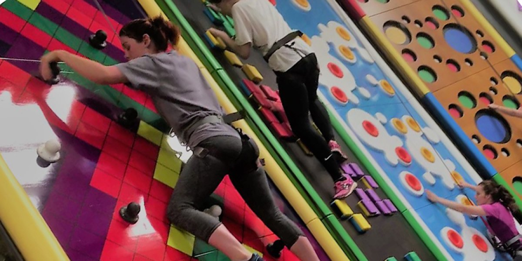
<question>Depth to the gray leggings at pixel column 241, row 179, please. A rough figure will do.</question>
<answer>approximately 360 centimeters</answer>
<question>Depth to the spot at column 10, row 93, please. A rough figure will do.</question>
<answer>approximately 330 centimeters</answer>
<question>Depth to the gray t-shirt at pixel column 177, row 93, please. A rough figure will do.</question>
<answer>approximately 351 centimeters</answer>
